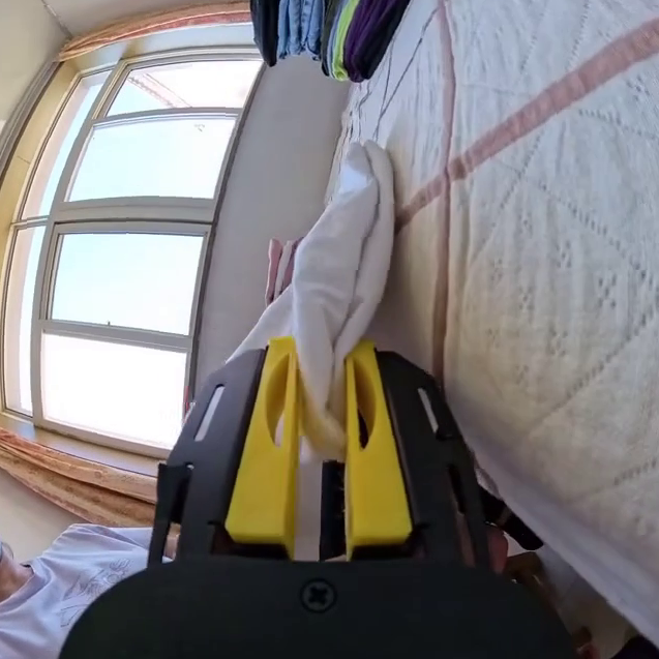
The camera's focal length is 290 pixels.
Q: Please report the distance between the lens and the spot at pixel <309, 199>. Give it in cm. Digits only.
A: 122
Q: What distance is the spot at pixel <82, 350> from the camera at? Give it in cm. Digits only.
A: 131
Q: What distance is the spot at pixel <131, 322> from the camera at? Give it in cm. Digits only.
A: 135
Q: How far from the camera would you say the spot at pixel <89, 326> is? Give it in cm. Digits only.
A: 131
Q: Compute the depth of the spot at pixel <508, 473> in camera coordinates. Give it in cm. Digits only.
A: 9
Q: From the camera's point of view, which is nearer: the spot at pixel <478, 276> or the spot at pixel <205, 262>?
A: spot at pixel <478, 276>
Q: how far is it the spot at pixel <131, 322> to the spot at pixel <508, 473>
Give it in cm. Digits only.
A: 169
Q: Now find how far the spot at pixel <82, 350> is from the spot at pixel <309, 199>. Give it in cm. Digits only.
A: 147
